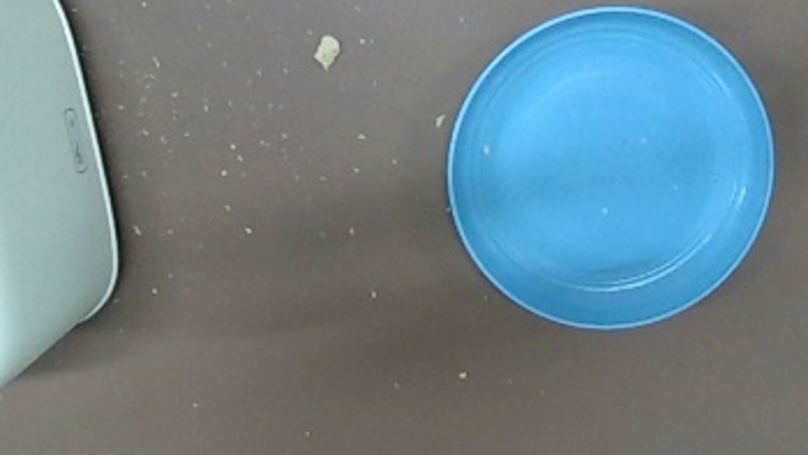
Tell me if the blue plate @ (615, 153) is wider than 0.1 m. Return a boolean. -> True
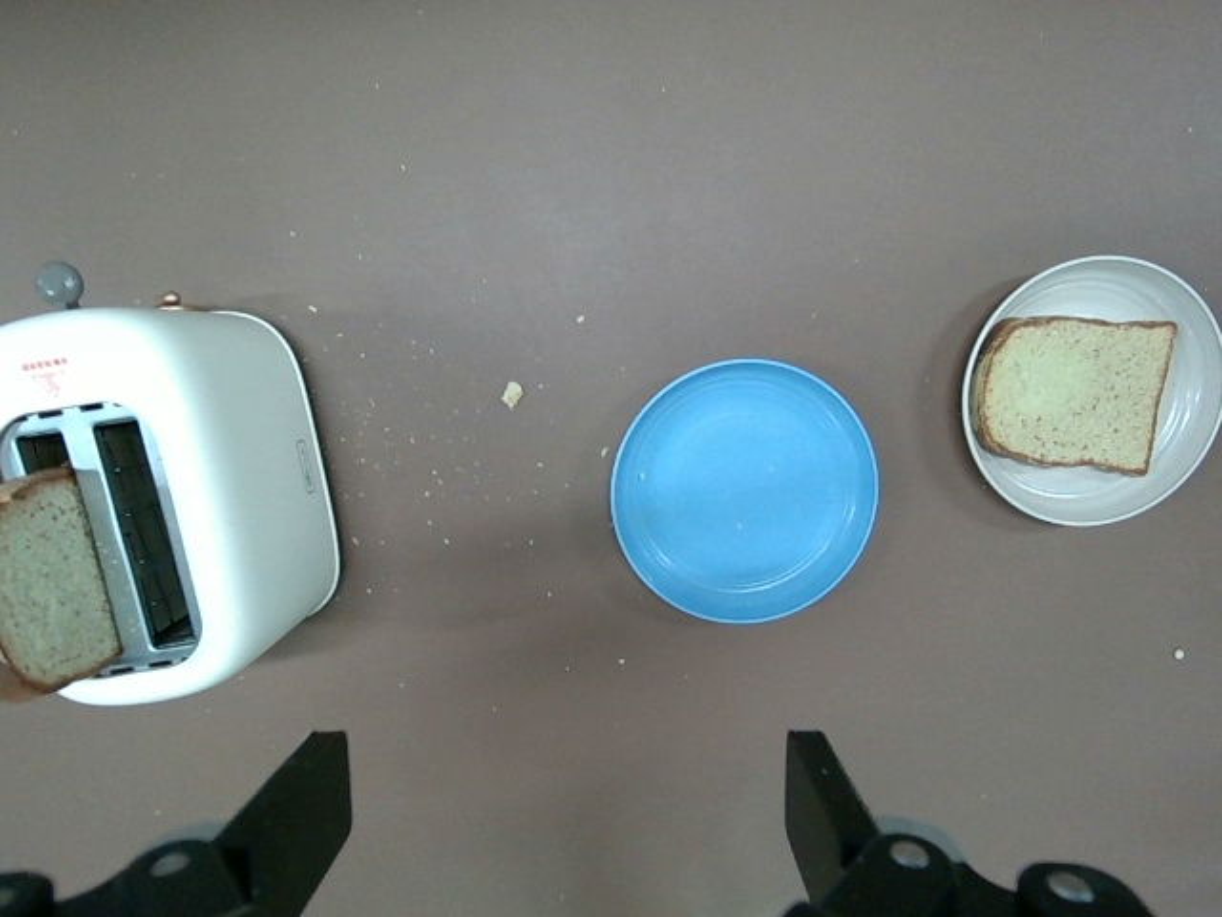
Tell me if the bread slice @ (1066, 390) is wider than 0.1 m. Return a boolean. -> True
